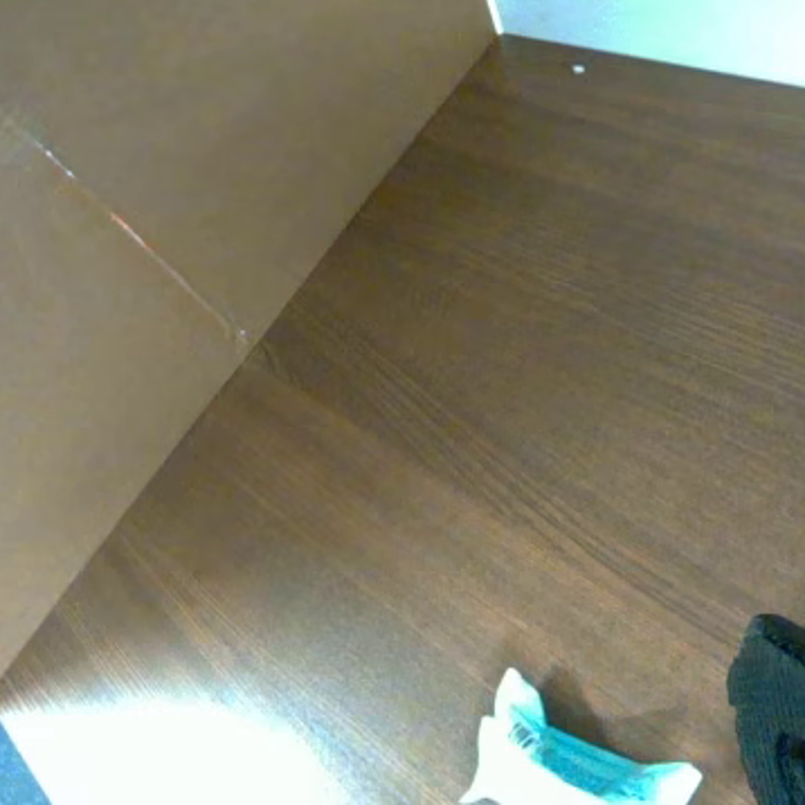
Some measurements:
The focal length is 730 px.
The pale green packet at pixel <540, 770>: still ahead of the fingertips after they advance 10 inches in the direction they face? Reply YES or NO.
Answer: NO
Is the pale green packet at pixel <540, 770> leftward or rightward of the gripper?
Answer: right
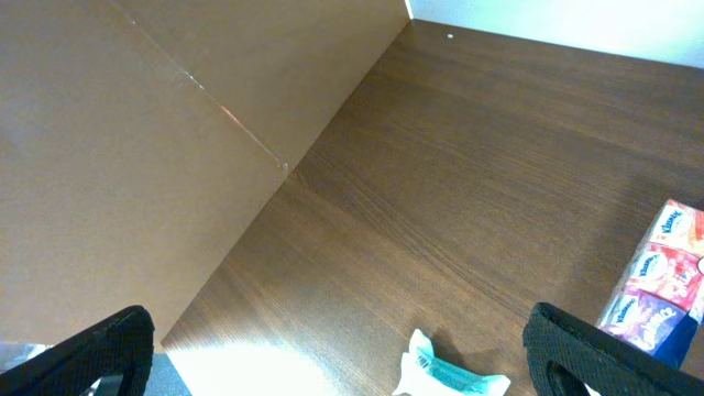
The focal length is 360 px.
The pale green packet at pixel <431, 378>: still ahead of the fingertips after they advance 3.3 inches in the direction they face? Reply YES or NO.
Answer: YES
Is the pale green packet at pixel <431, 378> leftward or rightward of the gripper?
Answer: right
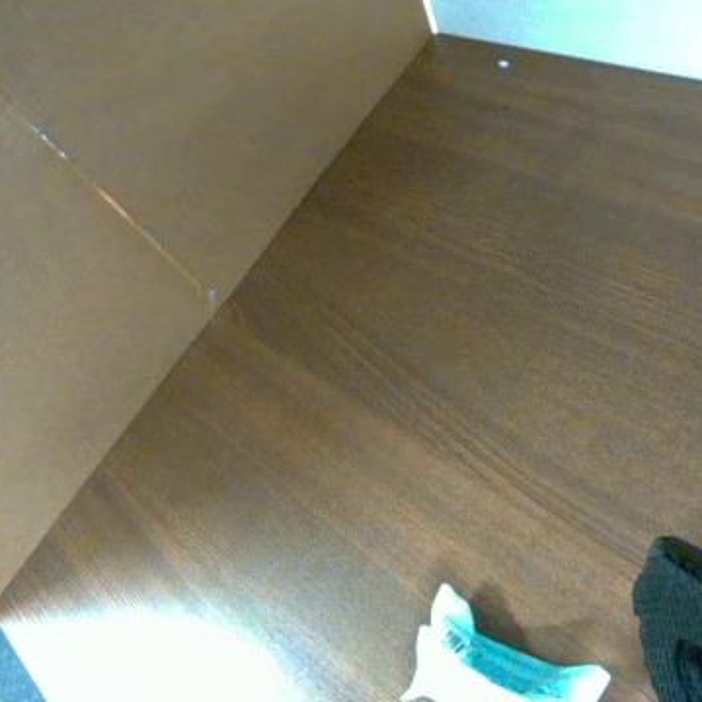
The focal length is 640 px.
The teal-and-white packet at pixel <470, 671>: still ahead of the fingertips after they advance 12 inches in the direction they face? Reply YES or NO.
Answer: NO
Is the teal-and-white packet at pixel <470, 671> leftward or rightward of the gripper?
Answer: right
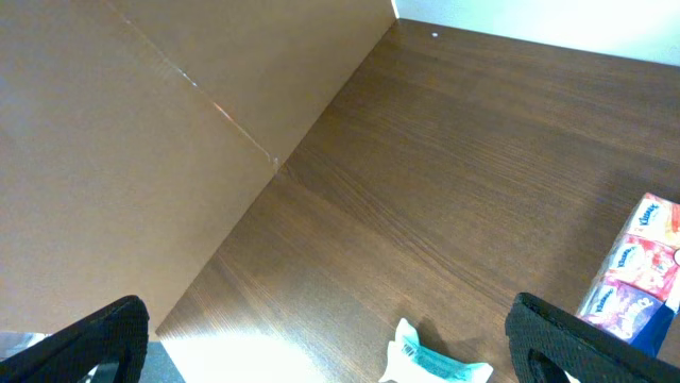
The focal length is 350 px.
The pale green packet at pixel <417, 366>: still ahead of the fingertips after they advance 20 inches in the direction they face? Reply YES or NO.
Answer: NO
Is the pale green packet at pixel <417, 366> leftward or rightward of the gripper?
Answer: right
